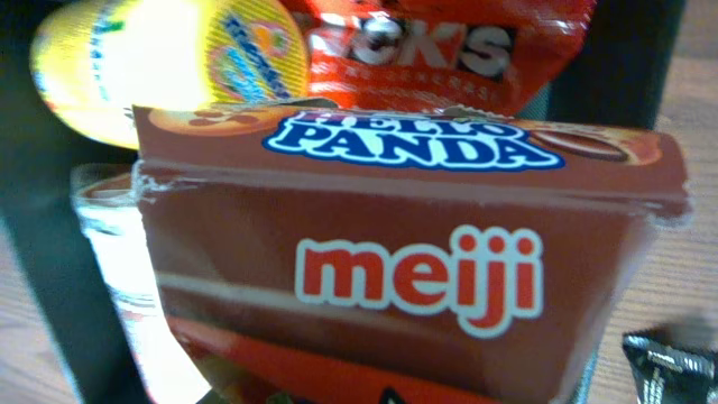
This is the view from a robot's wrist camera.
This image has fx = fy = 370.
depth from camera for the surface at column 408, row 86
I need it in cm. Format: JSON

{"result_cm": 14}

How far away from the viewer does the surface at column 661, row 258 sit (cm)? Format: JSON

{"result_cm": 16}

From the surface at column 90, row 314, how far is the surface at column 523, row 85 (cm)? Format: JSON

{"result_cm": 20}

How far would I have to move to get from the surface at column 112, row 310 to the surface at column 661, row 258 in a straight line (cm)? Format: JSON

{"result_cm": 24}

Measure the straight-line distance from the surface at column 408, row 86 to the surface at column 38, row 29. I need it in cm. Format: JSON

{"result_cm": 13}

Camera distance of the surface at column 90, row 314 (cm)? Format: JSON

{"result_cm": 15}

